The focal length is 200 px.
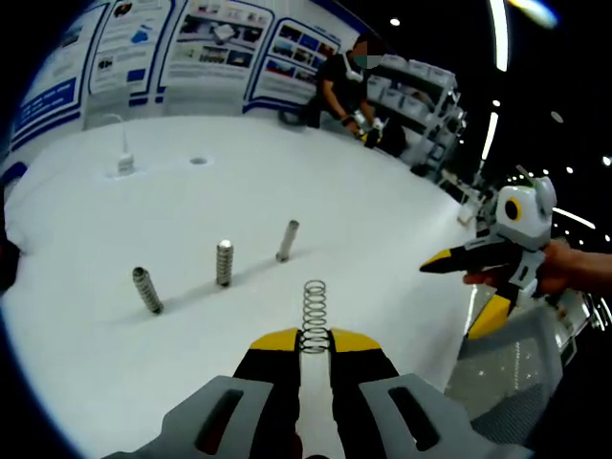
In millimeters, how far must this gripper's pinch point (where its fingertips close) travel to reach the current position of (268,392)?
68

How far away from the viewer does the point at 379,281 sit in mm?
285

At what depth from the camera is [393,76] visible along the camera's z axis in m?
1.917

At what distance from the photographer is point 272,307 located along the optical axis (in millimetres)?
199

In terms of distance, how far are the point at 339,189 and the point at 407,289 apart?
299 millimetres

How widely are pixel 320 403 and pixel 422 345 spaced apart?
0.525 feet

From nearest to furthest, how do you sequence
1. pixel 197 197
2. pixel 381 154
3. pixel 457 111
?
pixel 197 197
pixel 381 154
pixel 457 111

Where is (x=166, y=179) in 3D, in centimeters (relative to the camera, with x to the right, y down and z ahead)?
(-26.3, -10.2, 29.9)

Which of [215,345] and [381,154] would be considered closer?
[215,345]

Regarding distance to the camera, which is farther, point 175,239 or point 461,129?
point 461,129

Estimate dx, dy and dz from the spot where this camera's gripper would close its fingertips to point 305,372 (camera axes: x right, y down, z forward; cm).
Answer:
(-0.7, 6.7, 3.9)

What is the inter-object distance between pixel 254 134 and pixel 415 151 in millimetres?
1986

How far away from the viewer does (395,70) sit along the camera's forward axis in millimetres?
1675

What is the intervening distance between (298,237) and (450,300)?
31.0cm

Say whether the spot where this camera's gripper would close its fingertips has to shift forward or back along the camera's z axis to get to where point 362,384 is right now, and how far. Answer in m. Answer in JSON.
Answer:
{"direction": "back", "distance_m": 0.062}

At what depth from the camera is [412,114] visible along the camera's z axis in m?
1.861

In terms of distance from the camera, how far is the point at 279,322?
18.8 centimetres

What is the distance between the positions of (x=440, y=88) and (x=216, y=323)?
2.619 m

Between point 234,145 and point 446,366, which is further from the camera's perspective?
point 234,145

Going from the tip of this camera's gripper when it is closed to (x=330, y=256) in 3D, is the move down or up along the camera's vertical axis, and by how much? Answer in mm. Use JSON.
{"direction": "up", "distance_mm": 26}

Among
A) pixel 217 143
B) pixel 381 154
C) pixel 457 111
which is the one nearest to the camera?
pixel 217 143

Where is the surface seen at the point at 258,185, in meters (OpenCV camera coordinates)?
(-0.098, -0.095, 0.380)

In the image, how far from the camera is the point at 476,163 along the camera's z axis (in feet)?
13.411

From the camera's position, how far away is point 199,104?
712 mm

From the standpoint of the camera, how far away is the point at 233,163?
426 millimetres

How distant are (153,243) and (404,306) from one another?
0.350 meters

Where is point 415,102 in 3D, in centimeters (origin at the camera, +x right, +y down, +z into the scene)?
(125.6, -155.6, 178.5)
